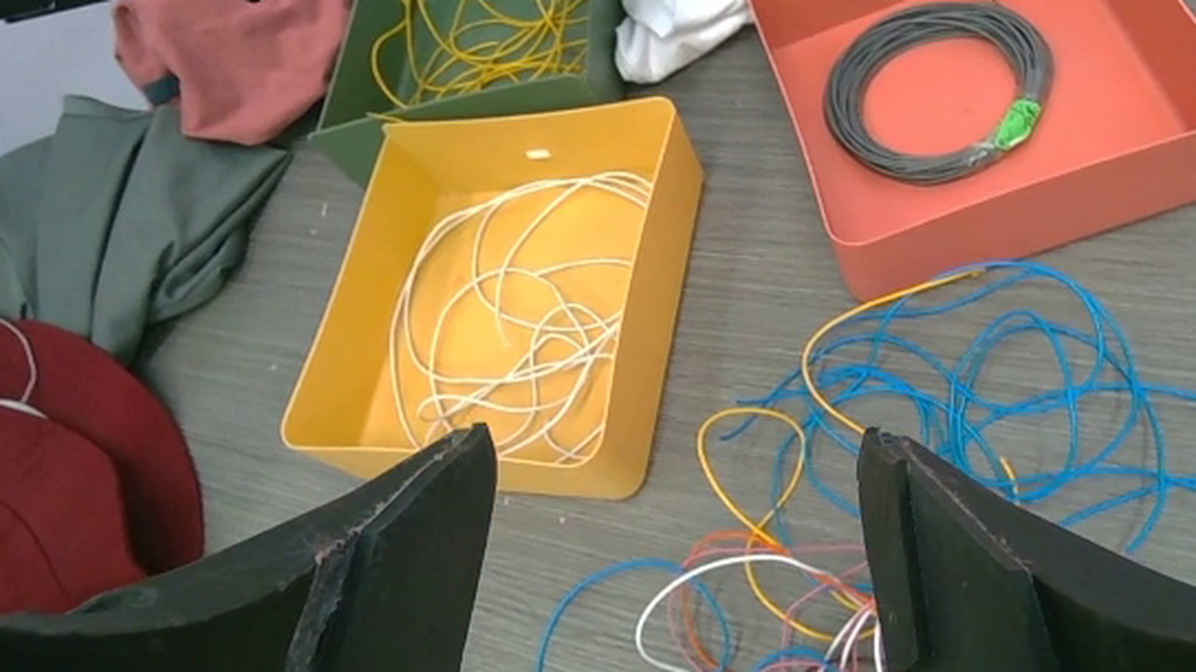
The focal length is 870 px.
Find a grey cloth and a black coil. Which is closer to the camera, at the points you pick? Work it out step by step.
Grey cloth: pixel (120, 217), depth ≈ 56.1 cm
Black coil: pixel (990, 23), depth ≈ 46.8 cm
Comparison: 46.8 < 56.1
Closer: black coil
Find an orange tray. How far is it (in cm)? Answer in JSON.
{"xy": [946, 102], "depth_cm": 46.4}
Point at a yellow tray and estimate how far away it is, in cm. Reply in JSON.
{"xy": [437, 168], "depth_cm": 52.7}
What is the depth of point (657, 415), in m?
0.437
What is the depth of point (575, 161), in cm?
49.6
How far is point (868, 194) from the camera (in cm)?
45.4
